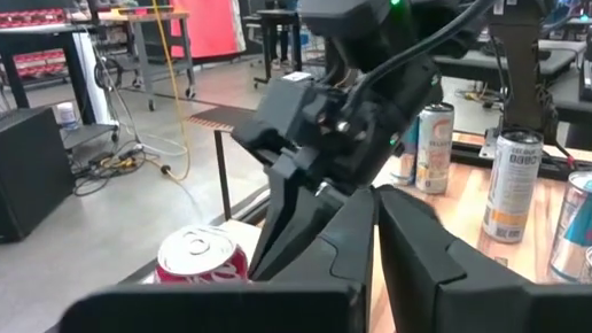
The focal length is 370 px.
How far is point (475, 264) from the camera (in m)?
0.06
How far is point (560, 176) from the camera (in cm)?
70.1
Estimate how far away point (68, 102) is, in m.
3.25
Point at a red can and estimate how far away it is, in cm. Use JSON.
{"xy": [202, 257], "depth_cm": 25.2}
